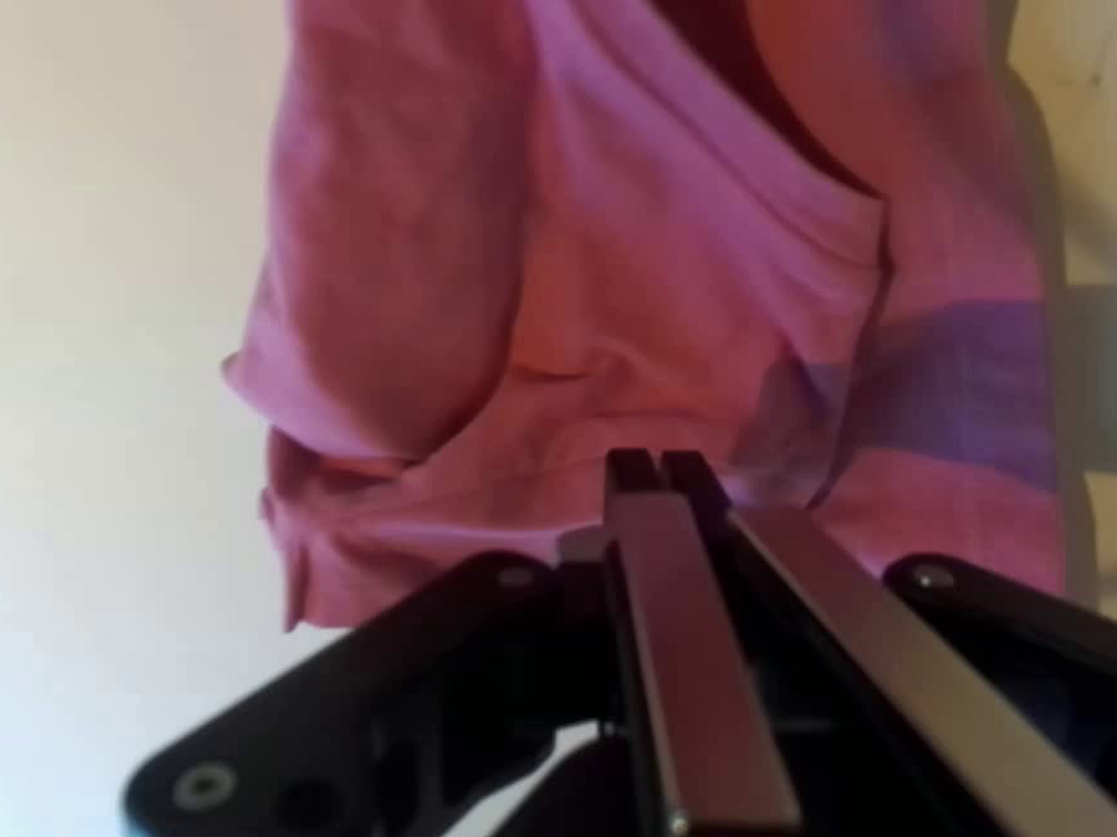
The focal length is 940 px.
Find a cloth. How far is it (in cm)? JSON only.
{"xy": [611, 251], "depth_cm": 21.2}
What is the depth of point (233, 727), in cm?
8.8
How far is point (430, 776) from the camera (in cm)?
10.0
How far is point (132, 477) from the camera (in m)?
0.336
